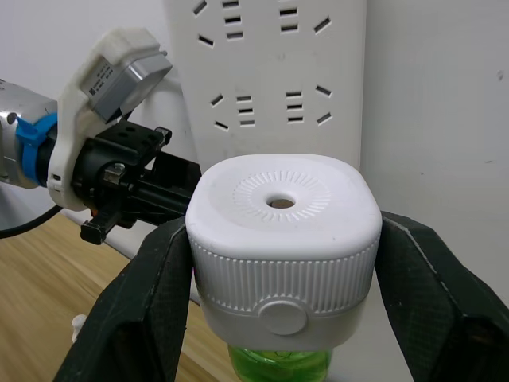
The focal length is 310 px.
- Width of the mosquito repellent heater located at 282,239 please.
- About 5.0 centimetres.
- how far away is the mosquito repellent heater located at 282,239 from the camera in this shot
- About 7.7 centimetres.
